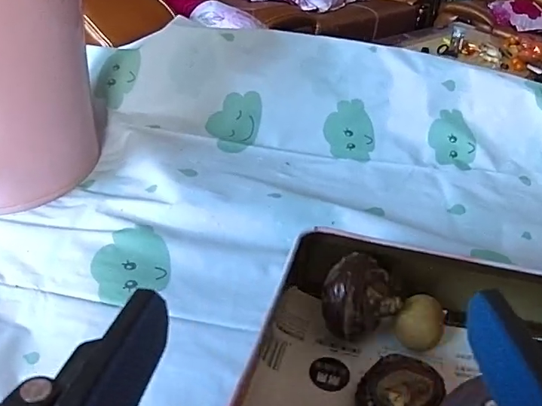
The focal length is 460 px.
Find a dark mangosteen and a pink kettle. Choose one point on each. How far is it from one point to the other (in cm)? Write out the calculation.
Dark mangosteen: at (356, 307), depth: about 19.8 cm
Pink kettle: at (4, 44), depth: about 21.9 cm
Offset in the image plane: about 24.3 cm
Depth offset = 21.9 - 19.8 = 2.1 cm
Total distance = sqrt(offset in the image plane^2 + depth offset^2) = sqrt(24.3^2 + 2.1^2) = 24.4 cm
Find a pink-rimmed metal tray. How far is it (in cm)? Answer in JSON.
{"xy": [439, 262], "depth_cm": 21.1}
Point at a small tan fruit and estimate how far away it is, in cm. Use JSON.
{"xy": [420, 322], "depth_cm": 20.1}
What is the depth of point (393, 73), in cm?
41.2
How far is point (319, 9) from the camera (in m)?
2.59
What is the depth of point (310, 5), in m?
2.56
